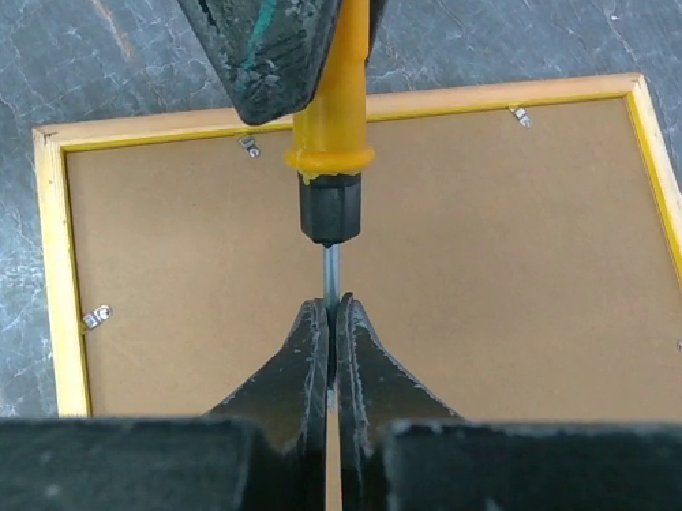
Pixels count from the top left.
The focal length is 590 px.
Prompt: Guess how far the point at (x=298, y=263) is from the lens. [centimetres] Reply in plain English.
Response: That's 37.7 centimetres.

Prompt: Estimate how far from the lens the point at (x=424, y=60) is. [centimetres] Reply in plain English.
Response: It's about 43.8 centimetres away.

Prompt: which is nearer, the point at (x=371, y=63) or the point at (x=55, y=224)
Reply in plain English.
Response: Looks like the point at (x=55, y=224).

